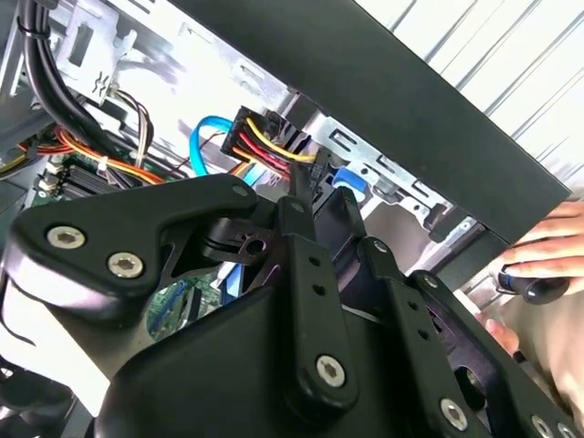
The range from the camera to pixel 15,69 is 19 centimetres.
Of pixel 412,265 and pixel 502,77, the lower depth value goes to pixel 412,265.
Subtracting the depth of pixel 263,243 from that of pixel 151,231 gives -4 centimetres.
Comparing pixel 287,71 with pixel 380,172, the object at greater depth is pixel 380,172.
